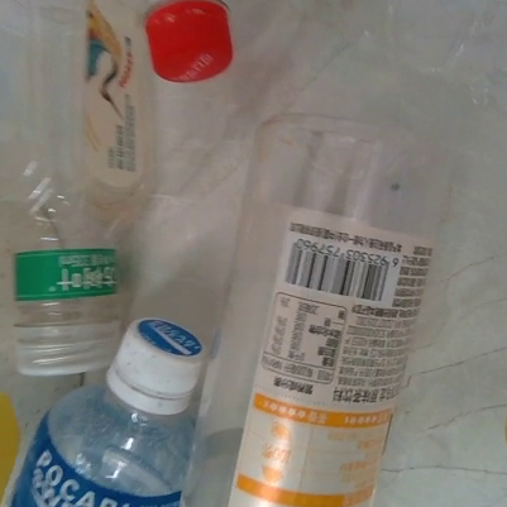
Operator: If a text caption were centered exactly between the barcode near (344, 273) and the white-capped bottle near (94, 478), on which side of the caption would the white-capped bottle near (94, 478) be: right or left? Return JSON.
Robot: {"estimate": "left"}
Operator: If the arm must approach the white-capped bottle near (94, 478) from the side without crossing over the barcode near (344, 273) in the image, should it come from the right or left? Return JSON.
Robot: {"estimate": "left"}
